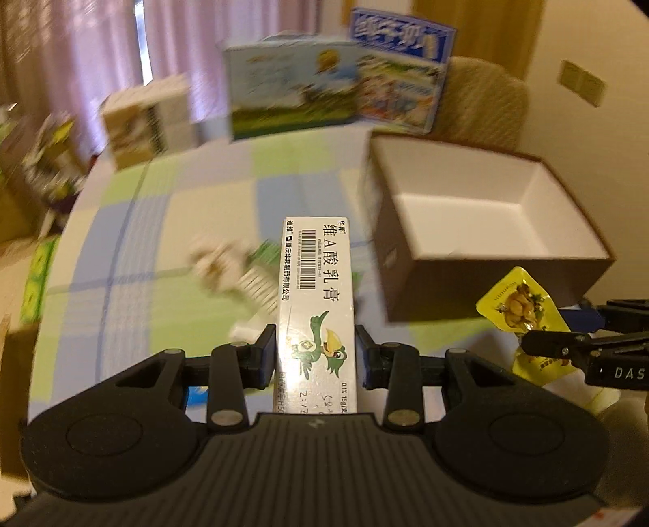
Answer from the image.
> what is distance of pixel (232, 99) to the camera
500 millimetres.
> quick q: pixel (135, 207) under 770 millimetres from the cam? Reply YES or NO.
YES.
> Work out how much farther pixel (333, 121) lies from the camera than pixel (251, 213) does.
185 millimetres.
